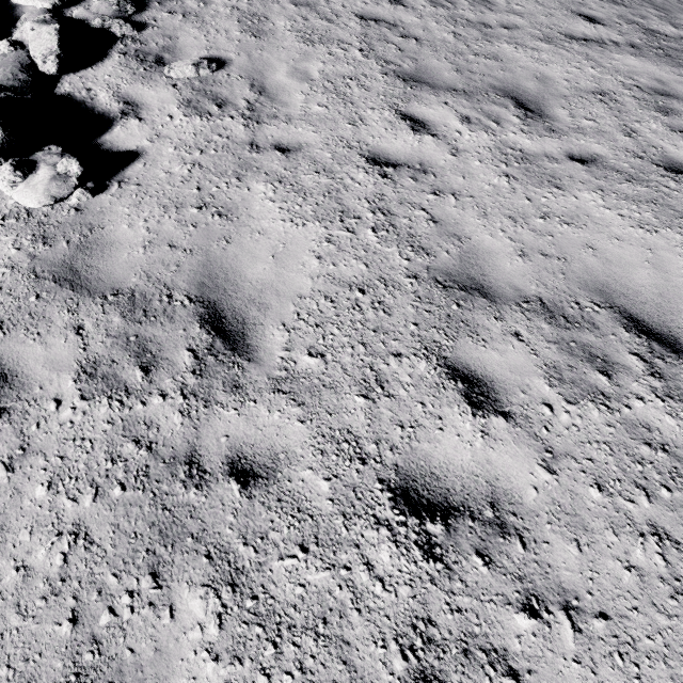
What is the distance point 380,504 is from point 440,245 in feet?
9.06

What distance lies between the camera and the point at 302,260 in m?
3.68

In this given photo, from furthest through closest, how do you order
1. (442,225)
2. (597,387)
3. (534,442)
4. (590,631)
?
1. (442,225)
2. (597,387)
3. (534,442)
4. (590,631)

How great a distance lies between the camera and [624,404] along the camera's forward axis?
295cm

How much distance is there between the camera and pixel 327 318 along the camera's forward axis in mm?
3322

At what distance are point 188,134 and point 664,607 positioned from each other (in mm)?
6722

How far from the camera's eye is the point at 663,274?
3682 mm

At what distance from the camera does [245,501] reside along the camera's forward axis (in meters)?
2.54

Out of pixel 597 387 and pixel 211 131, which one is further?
pixel 211 131

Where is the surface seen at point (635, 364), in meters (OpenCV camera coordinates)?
(2.71, 0.21, 3.15)

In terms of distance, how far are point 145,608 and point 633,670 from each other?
121 inches

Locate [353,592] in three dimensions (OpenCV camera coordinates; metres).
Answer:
(0.08, 1.67, 2.27)

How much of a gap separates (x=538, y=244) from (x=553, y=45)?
5533 millimetres

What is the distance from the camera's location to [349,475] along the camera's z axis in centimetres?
262

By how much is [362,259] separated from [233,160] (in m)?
2.39

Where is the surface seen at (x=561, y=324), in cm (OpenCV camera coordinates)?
(217, -16, 336)

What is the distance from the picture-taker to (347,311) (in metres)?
3.36

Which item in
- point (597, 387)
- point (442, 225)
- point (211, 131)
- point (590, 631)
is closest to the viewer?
point (590, 631)

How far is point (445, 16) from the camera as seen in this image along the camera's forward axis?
6.82 m

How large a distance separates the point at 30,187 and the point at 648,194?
295 inches

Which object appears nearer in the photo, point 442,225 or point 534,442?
point 534,442

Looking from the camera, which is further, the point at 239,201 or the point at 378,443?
the point at 239,201

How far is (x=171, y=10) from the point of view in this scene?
19.9ft
